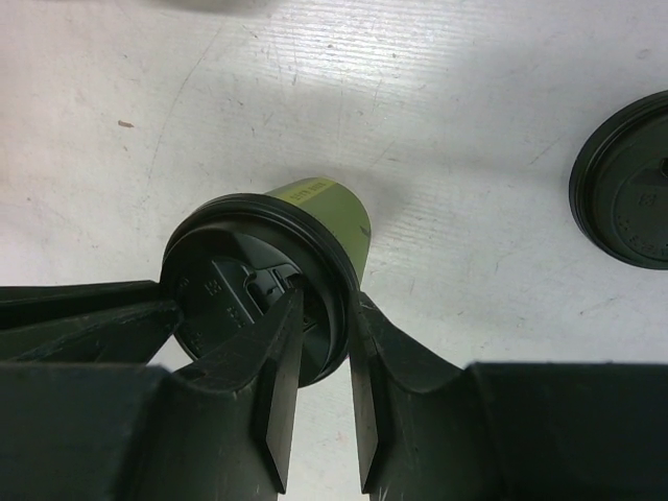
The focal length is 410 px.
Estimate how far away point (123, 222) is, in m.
0.314
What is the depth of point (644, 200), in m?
0.200
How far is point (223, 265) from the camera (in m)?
0.159
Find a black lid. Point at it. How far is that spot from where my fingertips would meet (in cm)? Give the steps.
Where the fingertips would meet: at (323, 301), depth: about 14.9 cm
Black lid: at (620, 169), depth: about 19.8 cm
Ahead = object depth - fingertip depth = 19.8 - 14.9 = 4.9 cm
Right of the fingertips: about 14.3 cm
Down from the fingertips: about -5.7 cm
Distance = sqrt(ahead^2 + right^2 + down^2) = sqrt(4.9^2 + 14.3^2 + (-5.7)^2) = 16.2 cm
